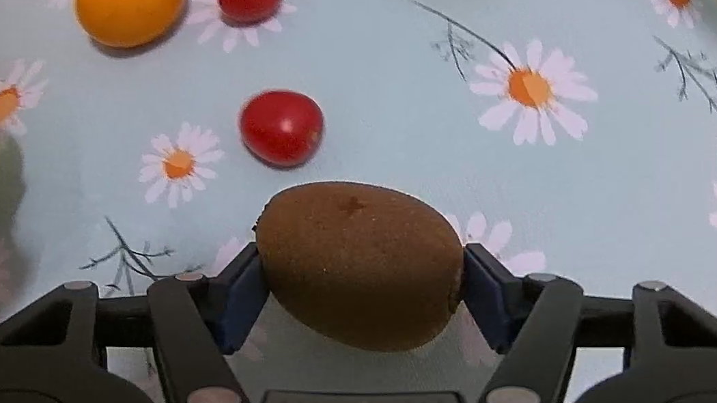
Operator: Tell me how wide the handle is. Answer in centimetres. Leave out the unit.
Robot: Not in view
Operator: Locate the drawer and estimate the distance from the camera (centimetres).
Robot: Drawer not found
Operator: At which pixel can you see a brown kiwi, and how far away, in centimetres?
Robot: (360, 274), 11.7 centimeters
